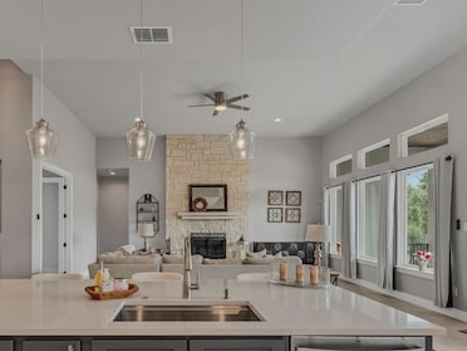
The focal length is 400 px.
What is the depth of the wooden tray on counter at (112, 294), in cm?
222.9
